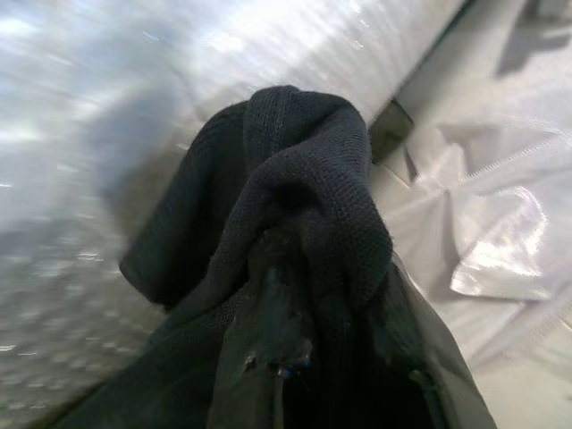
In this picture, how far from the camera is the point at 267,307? about 0.062m
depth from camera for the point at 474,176 about 0.343m
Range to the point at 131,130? about 0.108m
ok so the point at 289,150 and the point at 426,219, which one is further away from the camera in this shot the point at 426,219
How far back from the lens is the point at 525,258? about 0.314m
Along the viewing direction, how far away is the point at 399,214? about 0.418m
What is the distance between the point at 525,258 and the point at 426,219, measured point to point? about 0.097m
